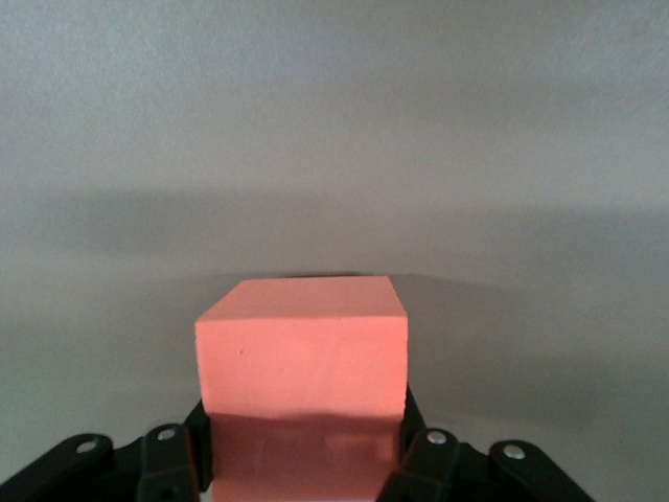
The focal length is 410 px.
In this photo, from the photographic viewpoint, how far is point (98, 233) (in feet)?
0.629

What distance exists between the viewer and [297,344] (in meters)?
0.115

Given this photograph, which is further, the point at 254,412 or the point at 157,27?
the point at 157,27

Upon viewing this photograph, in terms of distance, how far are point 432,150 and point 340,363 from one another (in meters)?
0.099

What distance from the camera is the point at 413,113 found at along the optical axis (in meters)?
0.165

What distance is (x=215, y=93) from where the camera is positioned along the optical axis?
6.67 inches

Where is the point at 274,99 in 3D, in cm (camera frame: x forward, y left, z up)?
(16.8, 2.6, 6.5)

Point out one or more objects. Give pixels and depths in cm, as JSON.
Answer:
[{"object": "orange block", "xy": [303, 371], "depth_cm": 11.6}]

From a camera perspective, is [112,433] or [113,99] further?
[112,433]

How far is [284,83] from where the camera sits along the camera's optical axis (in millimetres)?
166

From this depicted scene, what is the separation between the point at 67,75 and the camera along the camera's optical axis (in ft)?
0.564

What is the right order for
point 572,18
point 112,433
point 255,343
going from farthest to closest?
point 112,433 → point 572,18 → point 255,343

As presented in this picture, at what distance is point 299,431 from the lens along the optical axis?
4.70 inches

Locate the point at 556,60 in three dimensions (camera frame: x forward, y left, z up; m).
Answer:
(0.156, -0.085, 0.076)

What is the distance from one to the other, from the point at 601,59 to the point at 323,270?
14.0cm

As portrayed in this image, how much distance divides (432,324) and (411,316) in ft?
0.035

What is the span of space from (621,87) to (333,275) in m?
0.139

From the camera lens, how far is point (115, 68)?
0.556ft
